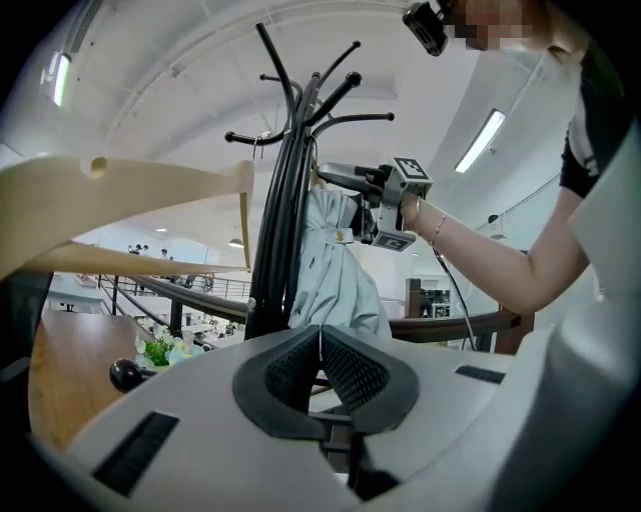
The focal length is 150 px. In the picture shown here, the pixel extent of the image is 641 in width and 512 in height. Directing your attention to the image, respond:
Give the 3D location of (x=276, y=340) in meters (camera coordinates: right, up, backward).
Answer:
(-0.026, -0.053, -0.083)

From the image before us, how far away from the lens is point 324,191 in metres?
0.192

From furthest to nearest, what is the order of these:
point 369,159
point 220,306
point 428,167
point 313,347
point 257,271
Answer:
point 369,159, point 428,167, point 220,306, point 257,271, point 313,347

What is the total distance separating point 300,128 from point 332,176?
3.72 inches

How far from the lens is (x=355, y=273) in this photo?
15.0 cm

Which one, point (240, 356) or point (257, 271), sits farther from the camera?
point (257, 271)

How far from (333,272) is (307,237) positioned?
56 millimetres

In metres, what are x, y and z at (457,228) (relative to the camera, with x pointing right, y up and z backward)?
(0.212, 0.038, -0.184)

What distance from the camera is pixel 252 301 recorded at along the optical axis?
139 mm

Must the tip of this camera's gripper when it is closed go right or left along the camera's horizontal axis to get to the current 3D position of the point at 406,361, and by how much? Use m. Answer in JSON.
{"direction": "right", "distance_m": 0.032}

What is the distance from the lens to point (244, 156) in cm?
272.9

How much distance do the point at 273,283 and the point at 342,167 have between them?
200 mm

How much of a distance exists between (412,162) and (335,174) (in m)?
0.146

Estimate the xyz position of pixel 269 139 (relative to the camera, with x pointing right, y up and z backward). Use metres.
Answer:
(-0.085, 0.197, -0.219)

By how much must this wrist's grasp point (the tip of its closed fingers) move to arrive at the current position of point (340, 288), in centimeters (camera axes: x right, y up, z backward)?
(1.2, 1.9, -3.3)

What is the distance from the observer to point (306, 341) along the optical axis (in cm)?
9.1

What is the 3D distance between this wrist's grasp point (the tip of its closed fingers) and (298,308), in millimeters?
37

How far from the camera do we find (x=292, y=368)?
0.074m

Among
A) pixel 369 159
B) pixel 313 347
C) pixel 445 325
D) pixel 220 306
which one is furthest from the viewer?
pixel 369 159

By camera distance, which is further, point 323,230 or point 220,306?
point 220,306

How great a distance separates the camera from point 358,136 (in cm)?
222.7

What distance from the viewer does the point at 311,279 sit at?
0.473ft

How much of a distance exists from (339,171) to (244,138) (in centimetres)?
17.8

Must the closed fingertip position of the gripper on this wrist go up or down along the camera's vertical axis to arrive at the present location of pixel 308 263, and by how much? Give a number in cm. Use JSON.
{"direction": "up", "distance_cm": 4.2}

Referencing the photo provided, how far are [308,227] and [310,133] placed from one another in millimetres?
179

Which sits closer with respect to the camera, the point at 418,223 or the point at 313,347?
the point at 313,347

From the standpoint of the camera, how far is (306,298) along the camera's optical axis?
13.4 cm
